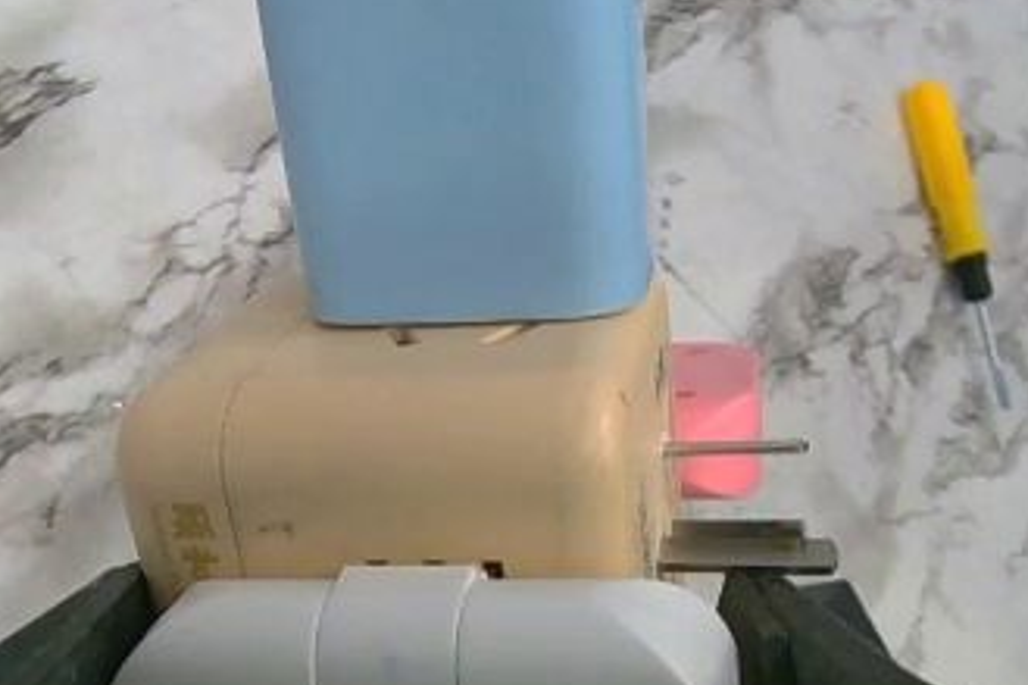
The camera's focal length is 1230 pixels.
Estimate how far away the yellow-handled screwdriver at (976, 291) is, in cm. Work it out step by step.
Real span: about 14.8 cm
Endpoints: (921, 82), (1007, 409)
Apparent span = sqrt((1007 - 921)^2 + (409 - 82)^2) = 338 px
Depth = focal length * real span / apparent span = 1230 * 14.8 / 338 = 53.9 cm
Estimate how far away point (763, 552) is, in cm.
14.7
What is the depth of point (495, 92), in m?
0.126
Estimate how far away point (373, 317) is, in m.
0.138
